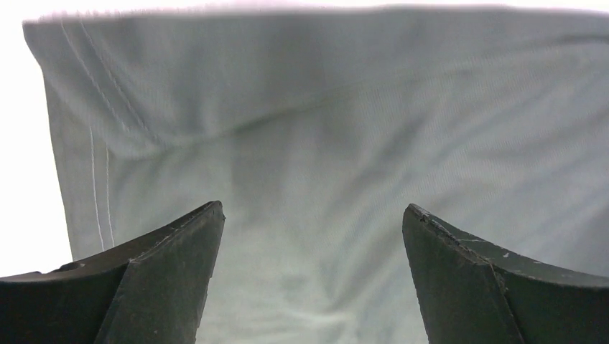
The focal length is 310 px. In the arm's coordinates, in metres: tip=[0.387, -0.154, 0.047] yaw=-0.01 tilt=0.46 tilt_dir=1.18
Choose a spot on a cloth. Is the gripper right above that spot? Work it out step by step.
Cloth: at (309, 158)
Spot straight below the gripper: (299, 182)
Gap right in the picture ~ 0.006 m
Gap up in the picture ~ 0.014 m
Picture right, in the arm's axes = (cos(yaw), sin(yaw)) = (cos(-0.01), sin(-0.01)) = (1.000, -0.010)
Picture up, in the arm's axes = (-sin(yaw), cos(yaw)) = (0.010, 1.000)
Move = gap right * picture right + gap up * picture up = 0.006 * (1.000, -0.010) + 0.014 * (0.010, 1.000) = (0.006, 0.014) m
New position = tip + move = (0.387, -0.154) + (0.006, 0.014) = (0.393, -0.140) m
Distance to move = sqrt(0.006**2 + 0.014**2) = 0.015 m
Lined up (within 0.02 m)? 0.015 < 0.02, so yes
